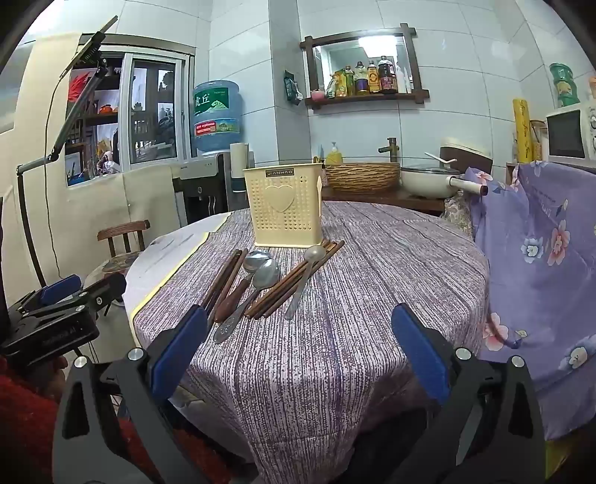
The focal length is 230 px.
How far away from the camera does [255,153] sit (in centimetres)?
116.8

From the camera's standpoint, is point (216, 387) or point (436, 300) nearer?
point (216, 387)

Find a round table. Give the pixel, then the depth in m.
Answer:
[372, 335], 0.196 m

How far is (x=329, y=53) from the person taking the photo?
1125 millimetres

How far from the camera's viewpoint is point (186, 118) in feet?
3.62

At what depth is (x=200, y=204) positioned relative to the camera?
1120 mm

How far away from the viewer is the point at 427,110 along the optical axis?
1008 millimetres

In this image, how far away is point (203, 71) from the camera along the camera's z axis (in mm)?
1088

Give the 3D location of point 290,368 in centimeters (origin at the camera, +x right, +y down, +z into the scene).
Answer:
(-0.7, 10.5, 16.7)

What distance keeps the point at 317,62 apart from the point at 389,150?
0.78 metres

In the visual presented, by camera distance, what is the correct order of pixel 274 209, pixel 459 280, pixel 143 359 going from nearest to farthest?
pixel 143 359 < pixel 459 280 < pixel 274 209

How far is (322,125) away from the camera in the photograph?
1332mm

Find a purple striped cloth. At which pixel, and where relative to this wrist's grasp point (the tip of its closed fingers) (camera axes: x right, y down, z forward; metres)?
(317, 372), offset (0.014, 0.069, 0.032)

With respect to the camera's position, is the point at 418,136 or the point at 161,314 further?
the point at 418,136

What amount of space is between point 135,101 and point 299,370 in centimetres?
140.3

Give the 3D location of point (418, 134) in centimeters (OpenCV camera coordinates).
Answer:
(68.9, -60.8, 108.8)

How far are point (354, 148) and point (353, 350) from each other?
4.348ft

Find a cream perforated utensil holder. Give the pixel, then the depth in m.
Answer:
(282, 208), 0.409 m

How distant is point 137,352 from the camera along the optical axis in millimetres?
63

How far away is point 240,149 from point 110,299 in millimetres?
962
